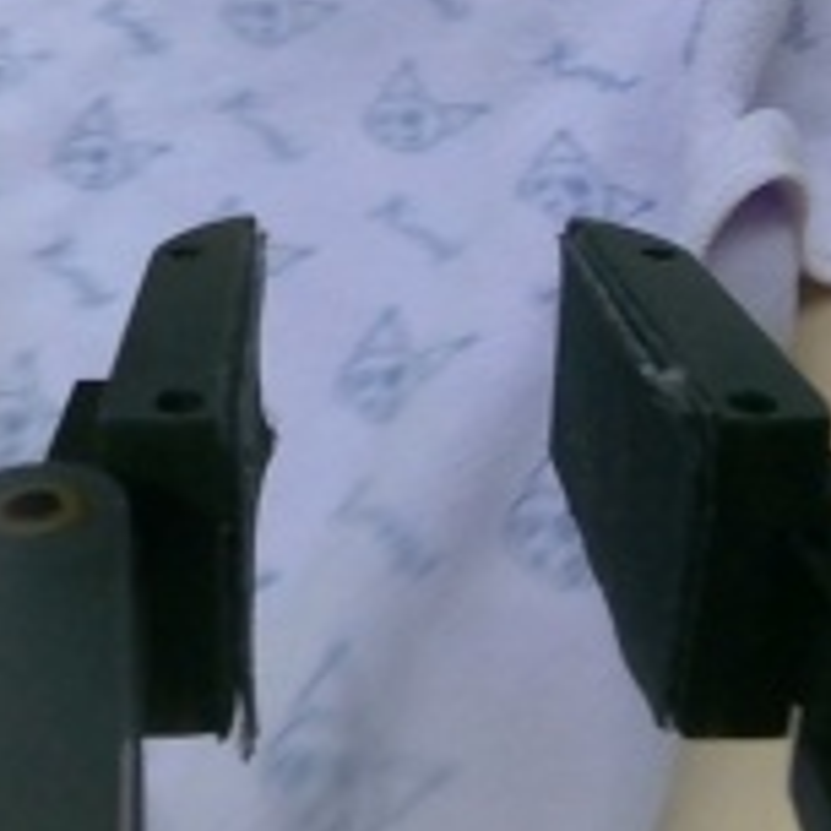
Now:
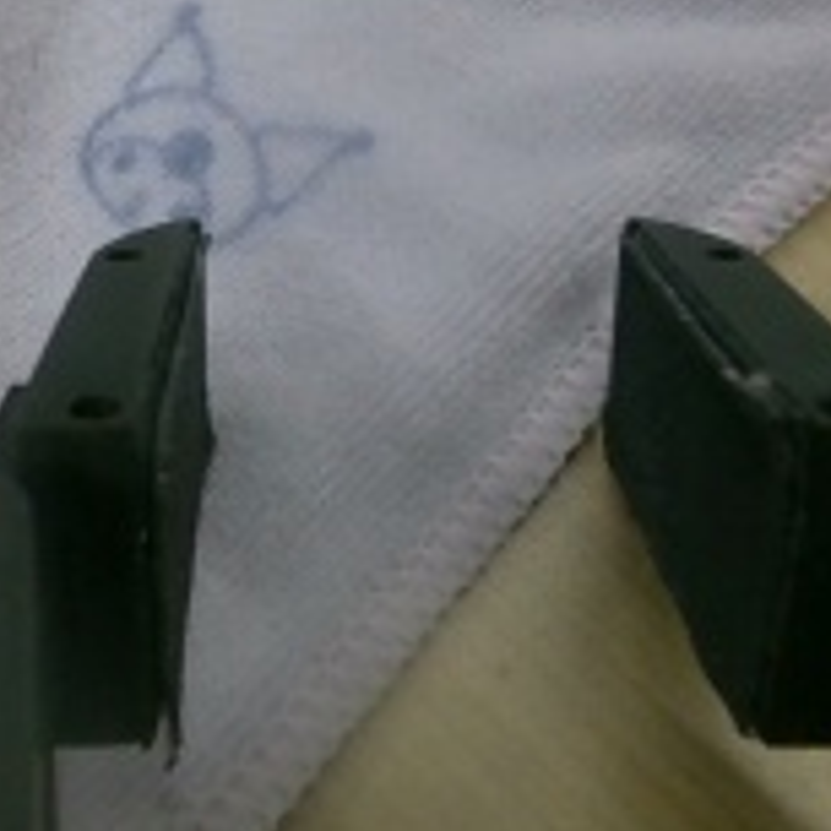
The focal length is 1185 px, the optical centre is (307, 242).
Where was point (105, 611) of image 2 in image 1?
on the gripper
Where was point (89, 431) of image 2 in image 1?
on the gripper
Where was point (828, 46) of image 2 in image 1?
out of view
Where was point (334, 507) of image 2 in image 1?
hidden
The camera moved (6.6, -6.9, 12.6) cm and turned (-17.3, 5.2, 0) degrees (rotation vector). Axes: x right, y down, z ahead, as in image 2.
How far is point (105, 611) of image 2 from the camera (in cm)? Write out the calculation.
Match in image 1: it moves with the camera, so can't triangulate
Depth by eye ≈ 7.5 cm
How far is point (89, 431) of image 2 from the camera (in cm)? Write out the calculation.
Match in image 1: it moves with the camera, so can't triangulate
Depth by eye ≈ 7.2 cm
